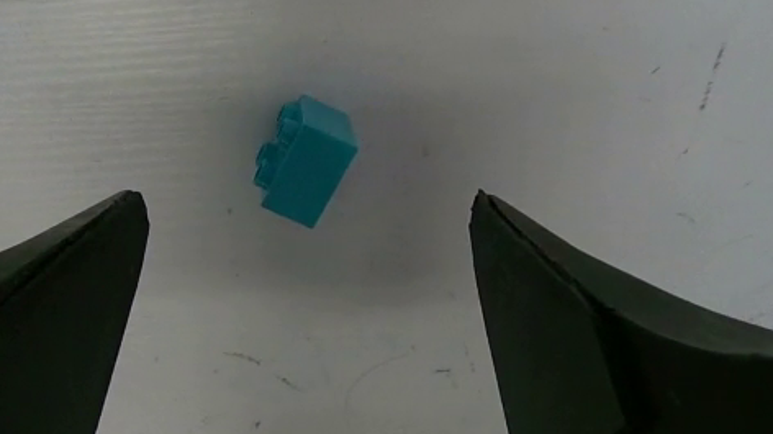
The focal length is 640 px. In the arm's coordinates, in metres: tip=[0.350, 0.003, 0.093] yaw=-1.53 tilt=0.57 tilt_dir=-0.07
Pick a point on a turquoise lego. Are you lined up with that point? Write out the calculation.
Turquoise lego: pixel (303, 164)
Spot straight below the gripper: (303, 137)
Gap right in the image ≈ 0.000 m
Gap up in the image ≈ -0.009 m
Image right, in the arm's axes = (cos(yaw), sin(yaw)) = (cos(-1.53), sin(-1.53)) = (0.041, -0.999)
Image up, in the arm's axes = (-sin(yaw), cos(yaw)) = (0.999, 0.041)
Move = gap right * image right + gap up * image up = 0.000 * (0.041, -0.999) + (-0.009) * (0.999, 0.041) = (-0.009, 0.000) m
New position = tip + move = (0.350, 0.003) + (-0.009, 0.000) = (0.341, 0.003) m
Length of the move = sqrt((-0.009)^2 + 0.000^2) = 0.009 m
Lined up (within 0.02 m)? 0.009 < 0.02, so yes
